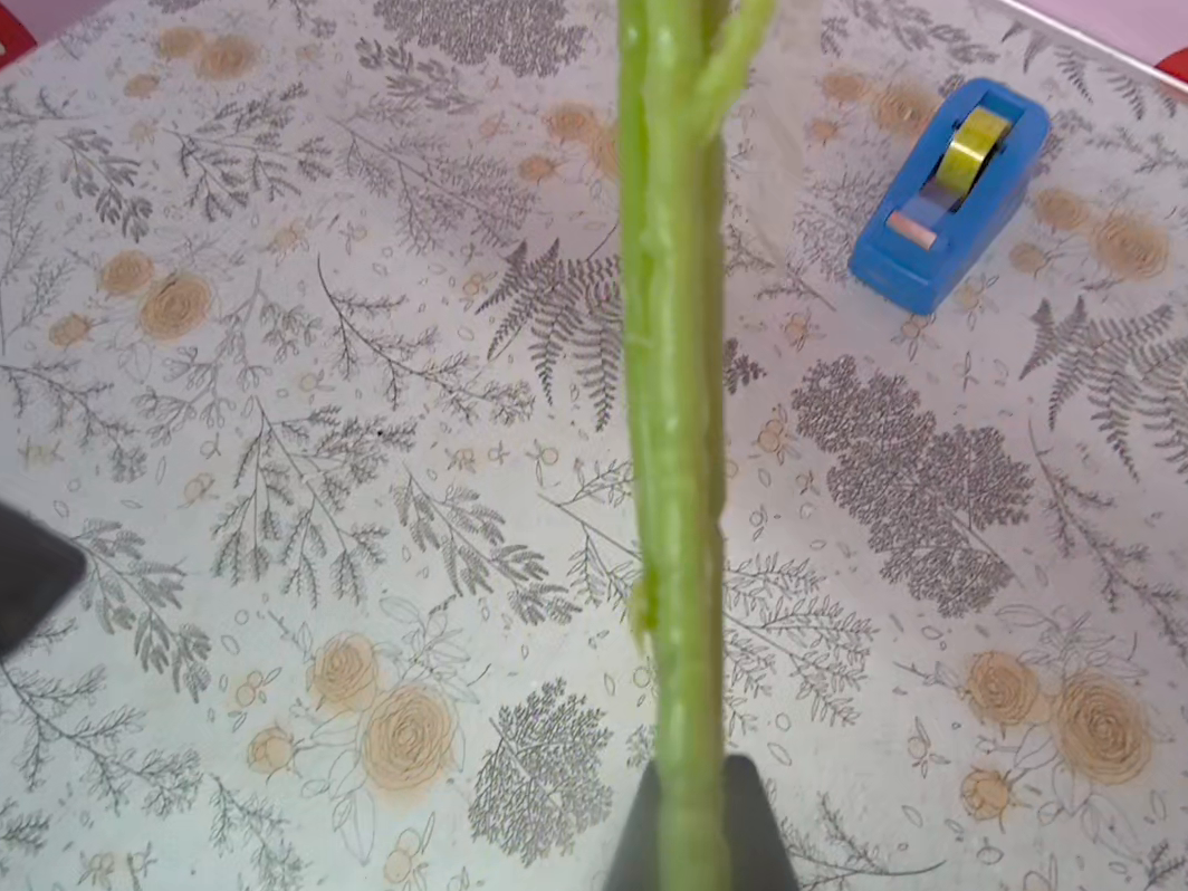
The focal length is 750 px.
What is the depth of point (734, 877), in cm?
7.3
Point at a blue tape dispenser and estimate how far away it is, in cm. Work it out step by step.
Pixel: (955, 194)
Edge pixels: (889, 298), (1017, 95)
Apparent size = sqrt((1017 - 889)**2 + (298 - 95)**2) = 240 px
Real size ~ 12.5 cm
Distance = focal length * real size / apparent size = 750 * 12.5 / 240 = 39.1 cm
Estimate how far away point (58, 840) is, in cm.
30.4
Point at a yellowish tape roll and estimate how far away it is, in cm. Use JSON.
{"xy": [985, 125], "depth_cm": 37.8}
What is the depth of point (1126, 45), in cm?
50.2
